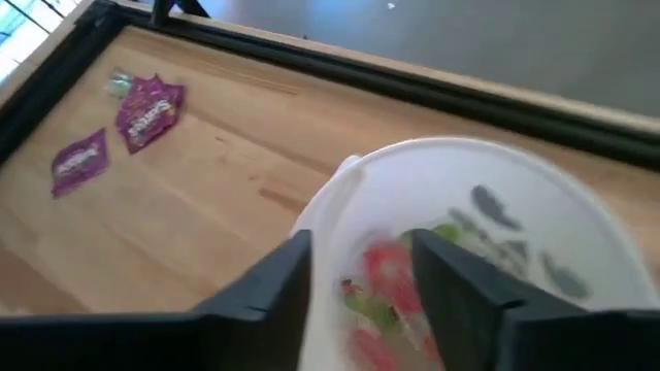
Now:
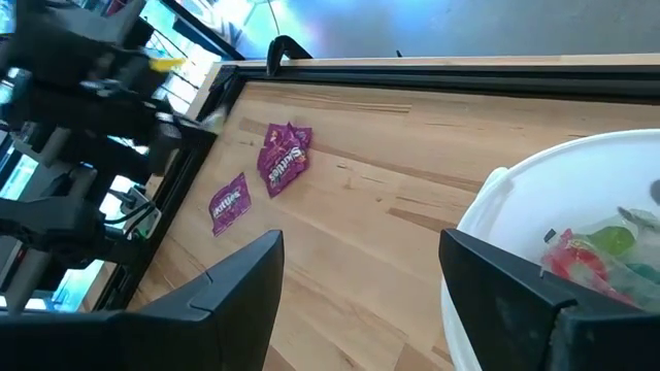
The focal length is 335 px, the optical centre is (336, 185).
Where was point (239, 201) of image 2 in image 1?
[94, 161]
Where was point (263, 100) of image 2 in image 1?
[144, 51]
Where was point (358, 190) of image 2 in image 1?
[232, 165]
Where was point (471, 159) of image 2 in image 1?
[345, 150]
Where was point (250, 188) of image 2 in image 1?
[110, 146]
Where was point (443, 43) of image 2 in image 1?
[354, 42]
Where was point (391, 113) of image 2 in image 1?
[279, 93]
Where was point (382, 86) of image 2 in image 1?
[275, 63]
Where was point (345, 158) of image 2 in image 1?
[225, 130]
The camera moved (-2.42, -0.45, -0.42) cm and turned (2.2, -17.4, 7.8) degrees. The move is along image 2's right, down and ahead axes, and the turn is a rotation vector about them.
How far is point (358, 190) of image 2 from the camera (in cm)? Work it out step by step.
Same point in image 1: (232, 165)
Lens distortion: small
Corrected for the turn = (232, 165) rotated by (-2.2, 17.4, -7.8) degrees = (336, 185)
Shift in x = 336 - 358 = -22 px
Pixels from centre = 336 - 336 = 0 px
Depth = (focal length * move right - pixels from centre * move ahead) / shift = (335 * (-2.42) - 0 * (-0.42)) / (-22) = (-810.7 - 0) / (-22) = -810.7 / (-22) = 36.9 cm
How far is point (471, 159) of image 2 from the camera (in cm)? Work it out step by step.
Same point in image 1: (345, 150)
Lens distortion: small
Corrected for the turn = (345, 150) rotated by (-2.2, 17.4, -7.8) degrees = (446, 153)
Shift in x = 446 - 471 = -25 px
Pixels from centre = 446 - 336 = 110 px
Depth = (focal length * move right - pixels from centre * move ahead) / shift = (335 * (-2.42) - 110 * (-0.42)) / (-25) = (-810.7 - (-46.2)) / (-25) = -764.5 / (-25) = 30.6 cm
